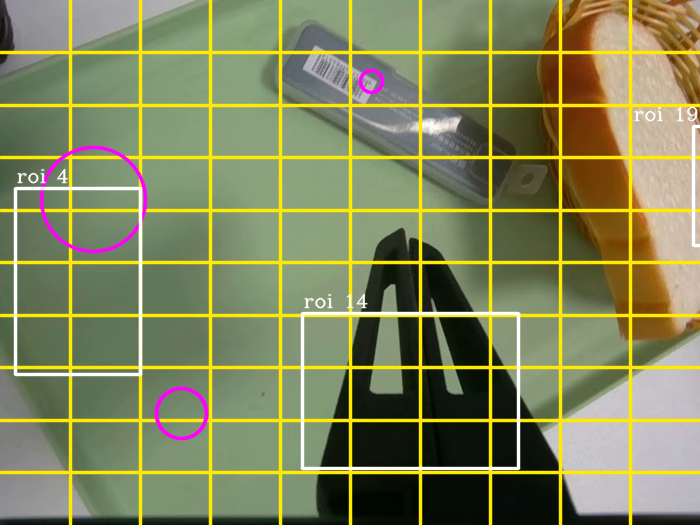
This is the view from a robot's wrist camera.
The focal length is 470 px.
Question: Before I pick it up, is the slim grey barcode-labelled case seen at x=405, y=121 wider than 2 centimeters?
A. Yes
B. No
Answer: A. Yes

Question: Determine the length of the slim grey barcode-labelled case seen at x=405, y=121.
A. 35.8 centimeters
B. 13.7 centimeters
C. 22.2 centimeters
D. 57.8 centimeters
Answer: B. 13.7 centimeters

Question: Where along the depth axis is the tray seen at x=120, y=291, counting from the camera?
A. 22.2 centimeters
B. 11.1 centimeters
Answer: A. 22.2 centimeters

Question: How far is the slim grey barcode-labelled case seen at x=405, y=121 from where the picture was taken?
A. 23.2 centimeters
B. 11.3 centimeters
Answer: A. 23.2 centimeters

